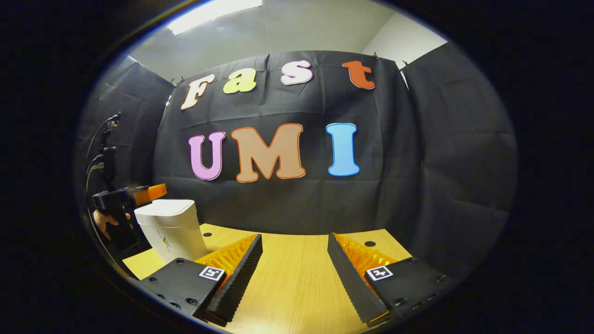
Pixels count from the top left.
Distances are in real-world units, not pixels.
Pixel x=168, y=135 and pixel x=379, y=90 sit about 146 cm from each other.
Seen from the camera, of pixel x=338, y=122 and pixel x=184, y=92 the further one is pixel x=184, y=92.
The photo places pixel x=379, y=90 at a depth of 63 cm.
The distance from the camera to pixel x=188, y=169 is 77 cm.
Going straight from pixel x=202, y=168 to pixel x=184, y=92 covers 85 cm.
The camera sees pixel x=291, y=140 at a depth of 69 cm.
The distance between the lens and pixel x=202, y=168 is 75 cm.
